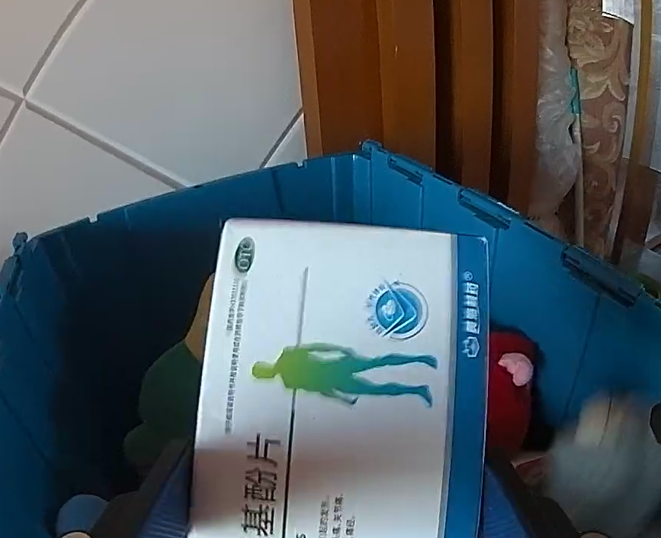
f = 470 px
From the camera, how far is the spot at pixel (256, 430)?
It's 10.5 cm away.
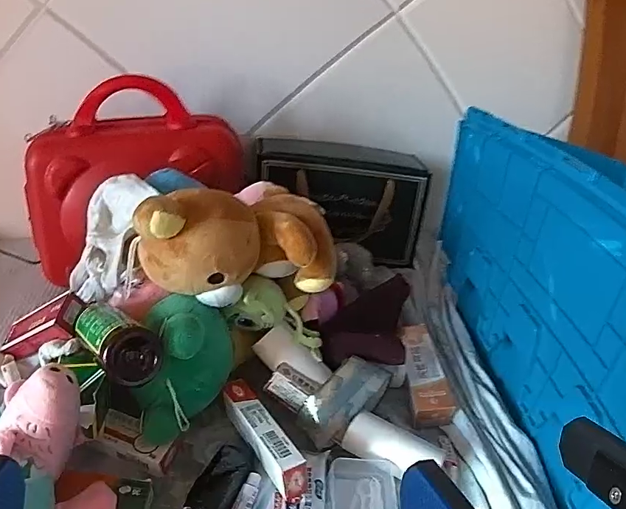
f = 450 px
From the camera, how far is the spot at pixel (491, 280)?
It's 46.6 cm away.
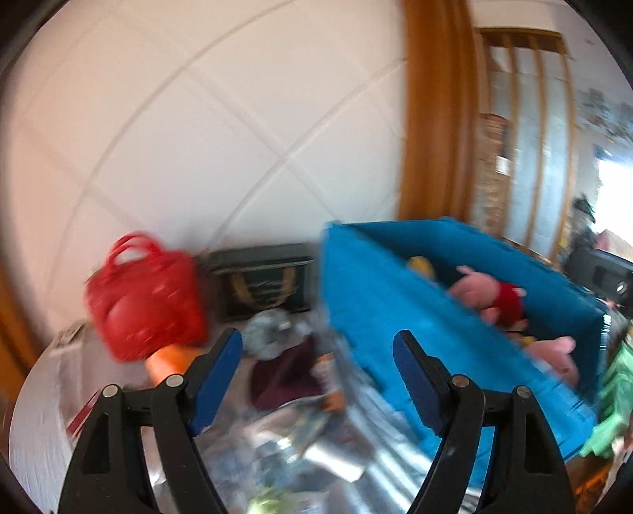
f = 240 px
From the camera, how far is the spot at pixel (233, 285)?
It's 55.8 cm away.
